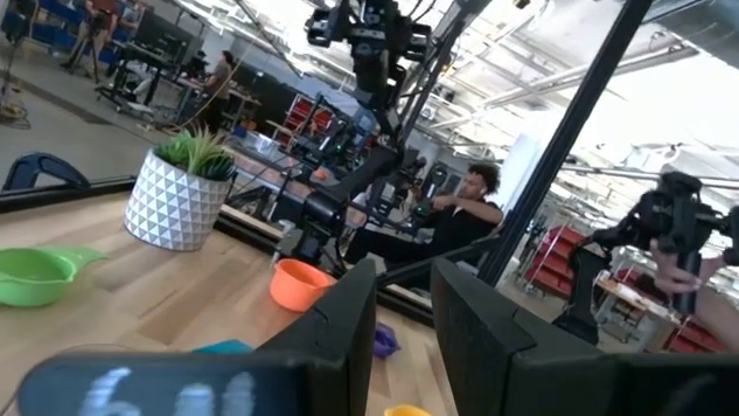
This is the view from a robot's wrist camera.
Depth of point column 452, row 296 from the viewer? I need it in m. Tell me briefly.
Approximately 0.08 metres.
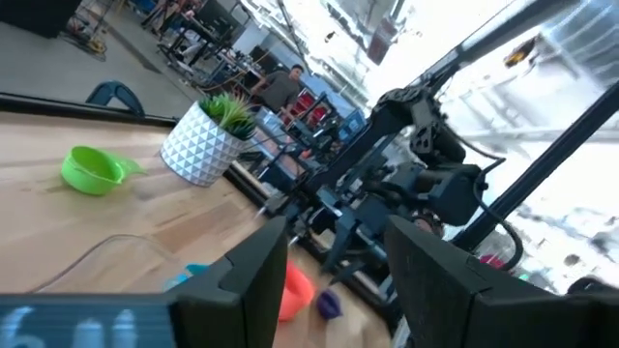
Depth of point column 473, row 284 from the viewer? I need it in m. Tell me briefly.
Approximately 0.06 metres.
